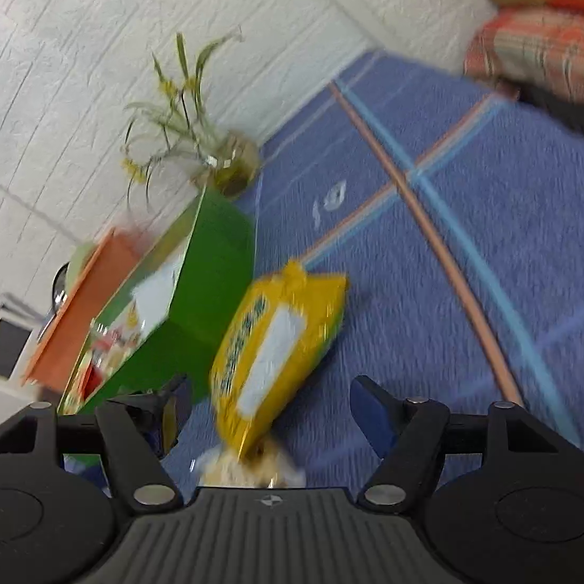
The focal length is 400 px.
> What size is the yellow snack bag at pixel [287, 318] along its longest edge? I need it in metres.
0.095 m
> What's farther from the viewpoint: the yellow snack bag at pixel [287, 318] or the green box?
the green box
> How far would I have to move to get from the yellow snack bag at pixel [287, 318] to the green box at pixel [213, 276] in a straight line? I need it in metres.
0.115 m
